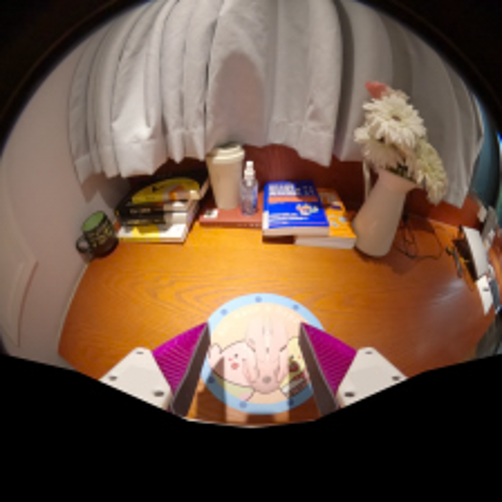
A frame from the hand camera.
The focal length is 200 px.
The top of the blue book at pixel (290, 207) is 0.060 m above the table.
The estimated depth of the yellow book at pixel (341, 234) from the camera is 0.419 m.
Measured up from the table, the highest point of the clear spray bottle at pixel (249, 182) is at 0.153 m.
